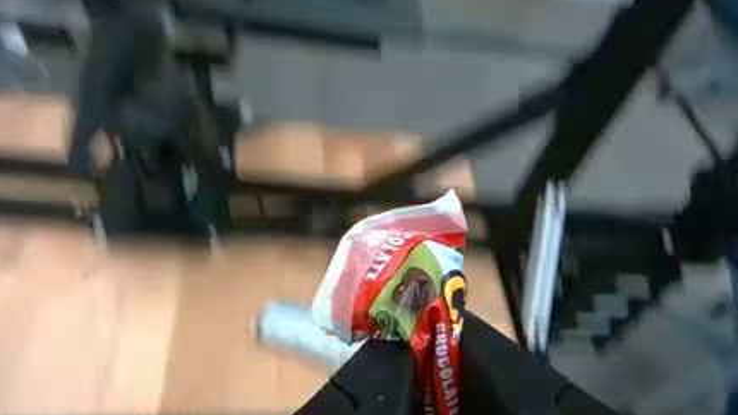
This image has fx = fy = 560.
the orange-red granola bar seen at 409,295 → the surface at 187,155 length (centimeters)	42
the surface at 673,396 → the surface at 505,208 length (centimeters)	119
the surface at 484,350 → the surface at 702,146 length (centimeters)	280
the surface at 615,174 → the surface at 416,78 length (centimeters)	88
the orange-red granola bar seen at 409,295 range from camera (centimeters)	10
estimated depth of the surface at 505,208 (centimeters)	62
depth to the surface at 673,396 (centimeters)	147
